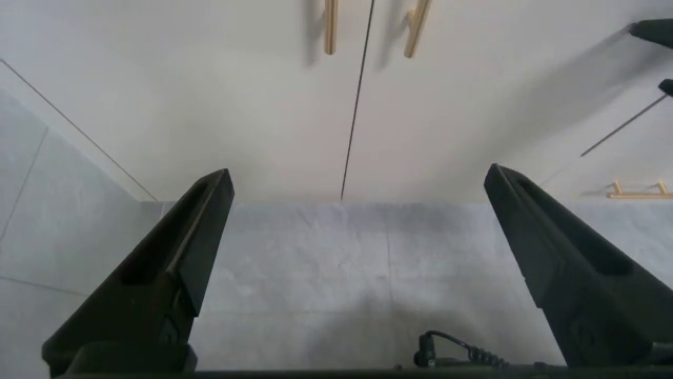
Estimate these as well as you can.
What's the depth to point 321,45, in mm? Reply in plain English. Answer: The scene depth at point 321,45 is 374 mm.
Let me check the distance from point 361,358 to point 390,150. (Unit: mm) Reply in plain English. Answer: Taking depth into account, point 361,358 and point 390,150 are 461 mm apart.
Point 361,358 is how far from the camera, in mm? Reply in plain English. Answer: The depth of point 361,358 is 738 mm.
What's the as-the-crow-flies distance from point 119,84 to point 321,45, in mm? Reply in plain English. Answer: The distance of point 119,84 from point 321,45 is about 256 mm.
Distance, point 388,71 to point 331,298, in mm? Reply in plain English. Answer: The direct distance between point 388,71 and point 331,298 works out to 543 mm.
